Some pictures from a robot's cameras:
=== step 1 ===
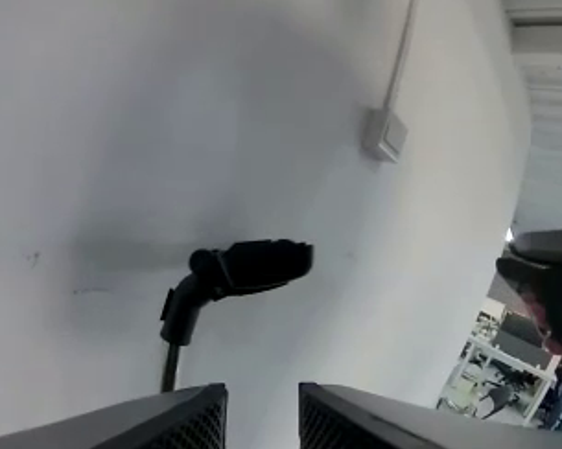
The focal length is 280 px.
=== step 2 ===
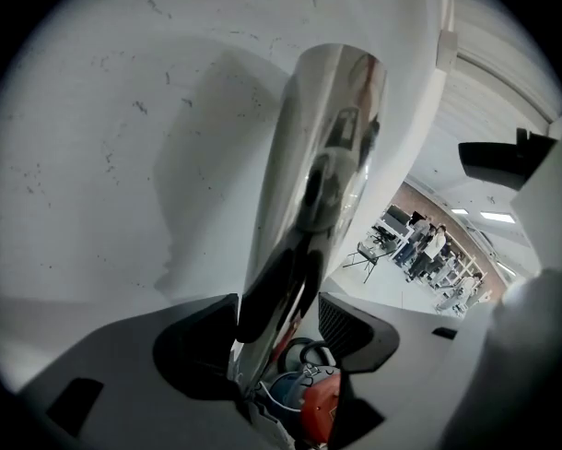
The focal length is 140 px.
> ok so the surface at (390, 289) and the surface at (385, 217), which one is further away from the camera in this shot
The surface at (385, 217)
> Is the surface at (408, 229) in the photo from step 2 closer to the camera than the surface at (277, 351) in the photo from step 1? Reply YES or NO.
NO
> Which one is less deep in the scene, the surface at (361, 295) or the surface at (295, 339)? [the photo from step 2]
The surface at (295, 339)
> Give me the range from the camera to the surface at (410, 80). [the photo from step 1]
61.7 cm
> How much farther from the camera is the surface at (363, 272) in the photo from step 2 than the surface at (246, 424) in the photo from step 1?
172.3 cm
